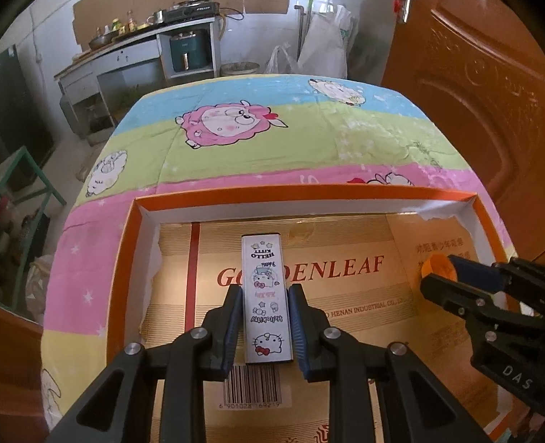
Find how much deeper the surface at (x=237, y=49) is than the surface at (x=235, y=305) in this image. Answer: about 121.6 cm
How far does the surface at (x=313, y=265) lie from the point of view of this shot? Answer: about 13.8 cm
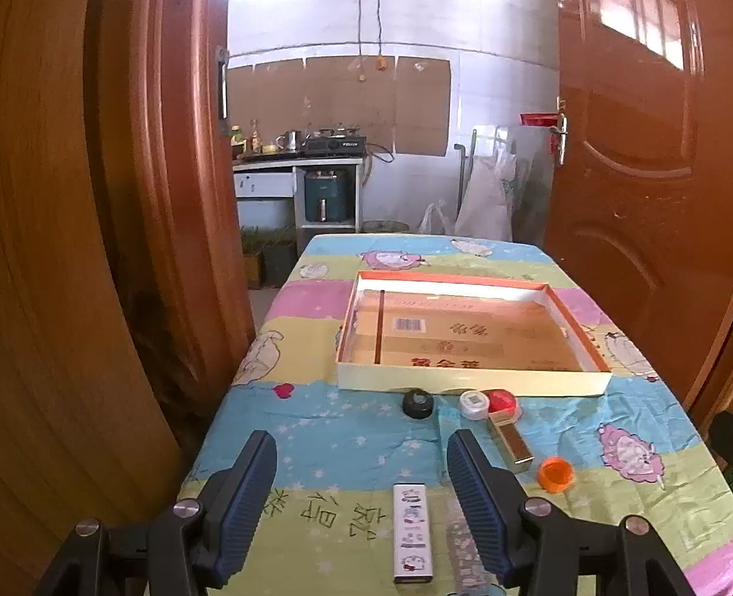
Find how much deeper the surface at (x=395, y=471) is than the surface at (x=493, y=541) in this image. Answer: about 19.8 cm
How far does the surface at (x=571, y=224) lie from the point of view of this shot? Answer: about 102.1 cm
